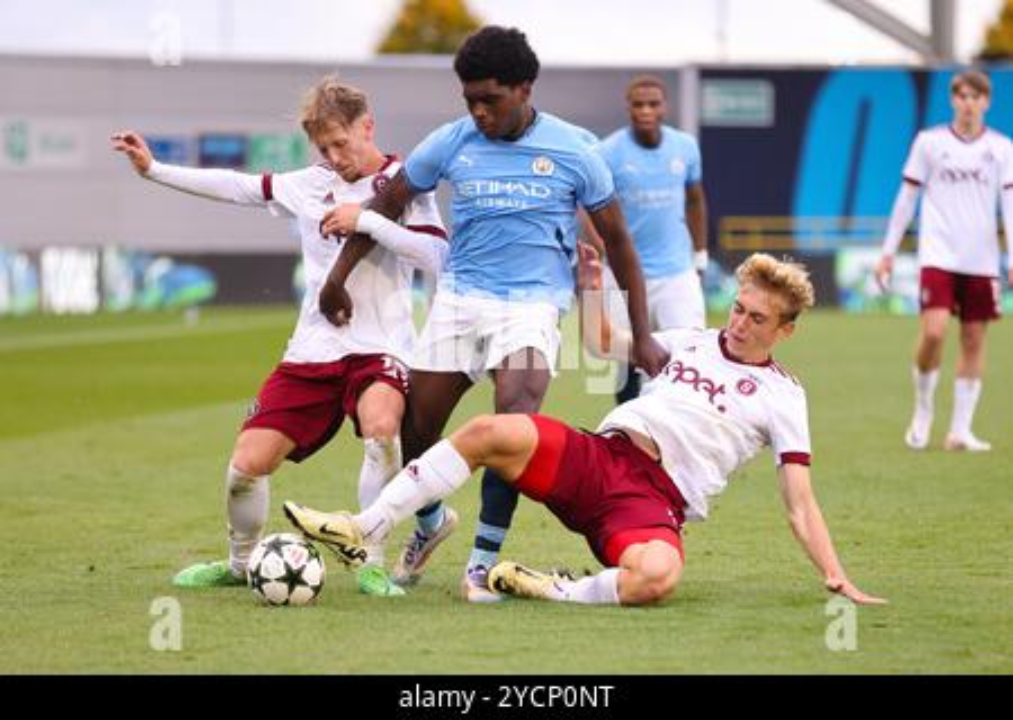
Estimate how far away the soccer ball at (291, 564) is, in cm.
1810.9
